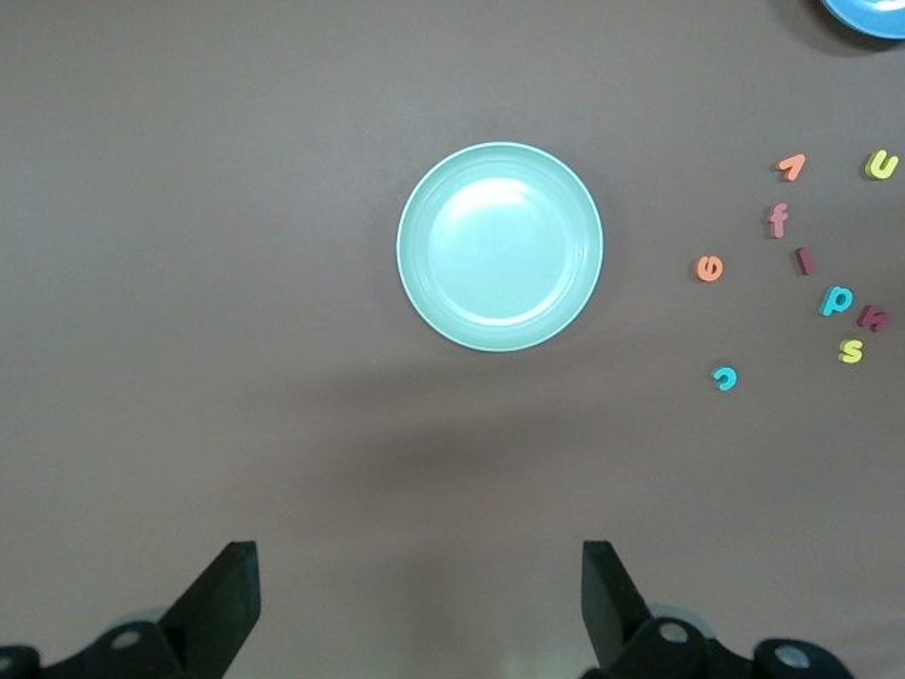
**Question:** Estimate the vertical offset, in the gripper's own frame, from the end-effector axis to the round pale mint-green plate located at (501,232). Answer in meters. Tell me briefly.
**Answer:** You'd move 0.14 meters up.

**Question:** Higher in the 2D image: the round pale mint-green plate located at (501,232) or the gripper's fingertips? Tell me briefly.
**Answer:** The round pale mint-green plate located at (501,232) is higher in the 2D image.

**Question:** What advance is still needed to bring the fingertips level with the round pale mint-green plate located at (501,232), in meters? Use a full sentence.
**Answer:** Projected onto the approach axis, the distance from the fingertips to the round pale mint-green plate located at (501,232) comes to 0.39 meters.

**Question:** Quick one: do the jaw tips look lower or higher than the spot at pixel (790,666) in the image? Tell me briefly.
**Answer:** The jaw tips are higher in the image.

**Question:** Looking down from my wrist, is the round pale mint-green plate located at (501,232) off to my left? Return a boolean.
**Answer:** false

